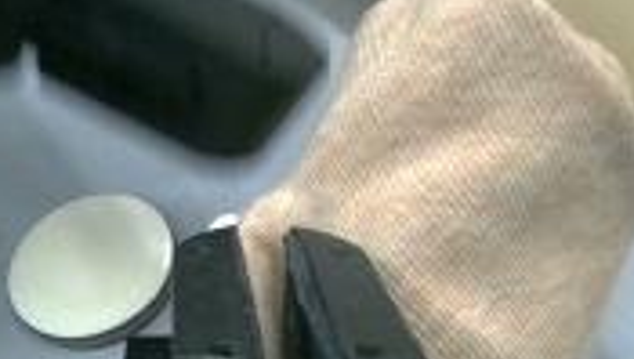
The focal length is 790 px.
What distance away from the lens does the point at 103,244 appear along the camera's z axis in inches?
6.19

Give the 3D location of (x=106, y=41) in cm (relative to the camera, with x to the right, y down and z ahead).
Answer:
(-2.9, -1.9, 10.9)

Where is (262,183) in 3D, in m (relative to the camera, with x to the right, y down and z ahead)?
(-0.012, 0.001, 0.169)

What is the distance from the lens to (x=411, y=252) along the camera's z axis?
8.8 centimetres

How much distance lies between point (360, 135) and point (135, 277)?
2.97 inches

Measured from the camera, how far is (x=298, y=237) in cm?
9.2

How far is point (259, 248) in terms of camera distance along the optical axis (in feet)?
0.319

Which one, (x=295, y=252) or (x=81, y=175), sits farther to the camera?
(x=81, y=175)

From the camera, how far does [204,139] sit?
0.120 m

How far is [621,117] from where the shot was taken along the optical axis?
3.52 inches

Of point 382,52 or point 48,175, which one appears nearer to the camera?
point 382,52

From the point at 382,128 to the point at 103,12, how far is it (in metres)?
0.043

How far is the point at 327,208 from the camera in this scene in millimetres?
93

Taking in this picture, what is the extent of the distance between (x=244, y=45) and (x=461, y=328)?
0.168ft

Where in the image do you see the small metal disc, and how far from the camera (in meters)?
(92, 266), 0.154 meters

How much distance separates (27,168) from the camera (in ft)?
0.598

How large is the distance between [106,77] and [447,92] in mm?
50
